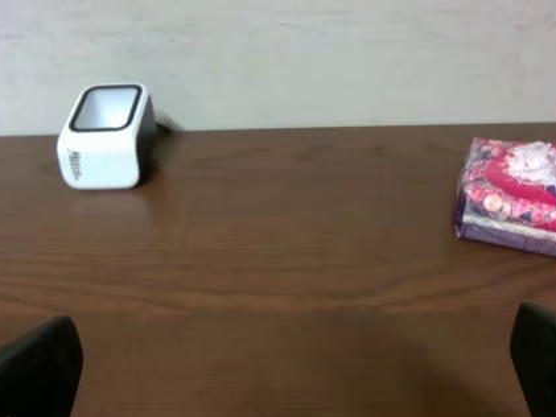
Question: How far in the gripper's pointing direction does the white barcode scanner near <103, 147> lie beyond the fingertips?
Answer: 352 millimetres

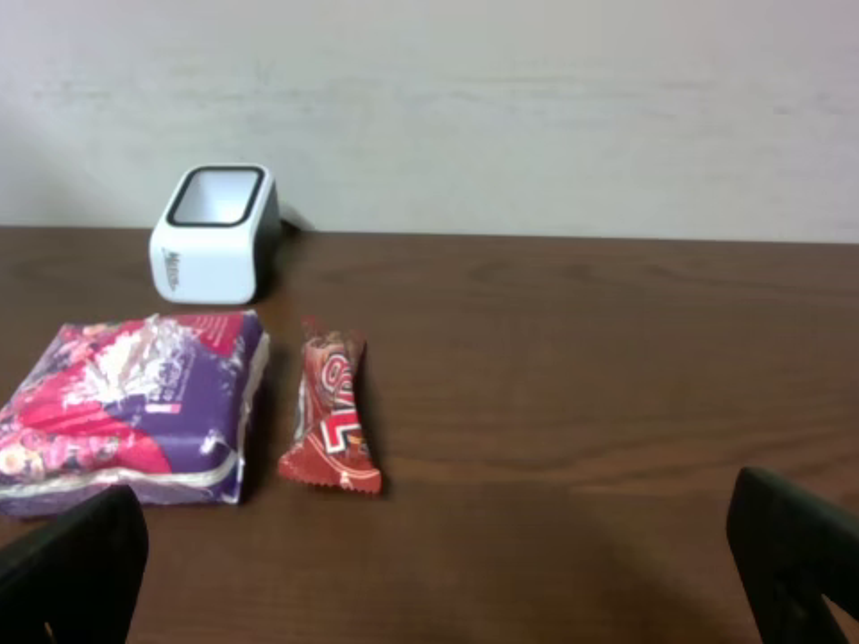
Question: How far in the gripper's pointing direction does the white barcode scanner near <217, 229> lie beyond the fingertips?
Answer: 377 millimetres

